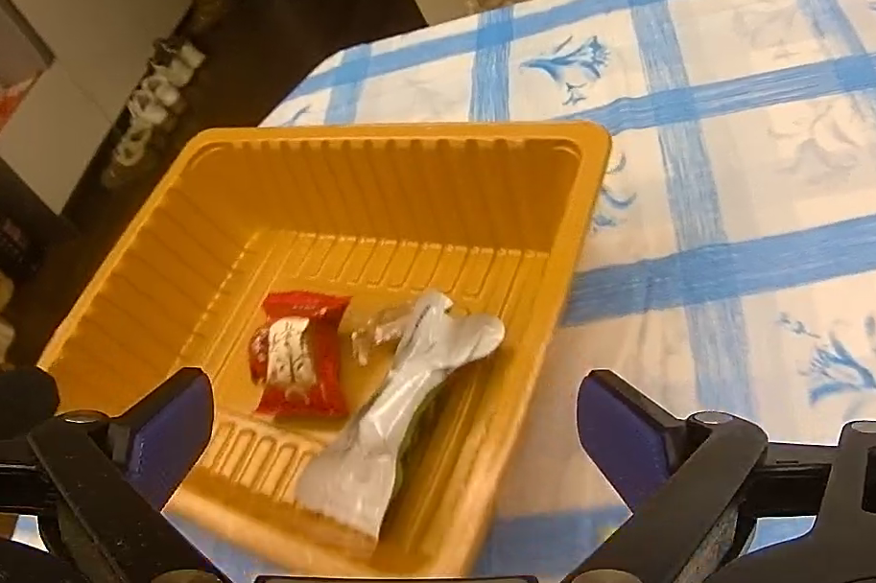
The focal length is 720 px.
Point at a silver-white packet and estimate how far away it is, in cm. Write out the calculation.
Pixel: (398, 409)
Edges: (329, 519), (458, 314)
Size in pixels = √((458 - 329)² + (519 - 314)²) = 242 px
Physical size ≈ 10.7 cm
Depth = focal length · physical size / size in pixels = 720 · 10.7 / 242 = 31.8 cm
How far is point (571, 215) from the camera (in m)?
0.277
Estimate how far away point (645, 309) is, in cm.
30.7
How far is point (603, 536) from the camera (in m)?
0.248
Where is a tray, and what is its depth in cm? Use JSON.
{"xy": [398, 141], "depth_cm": 35.9}
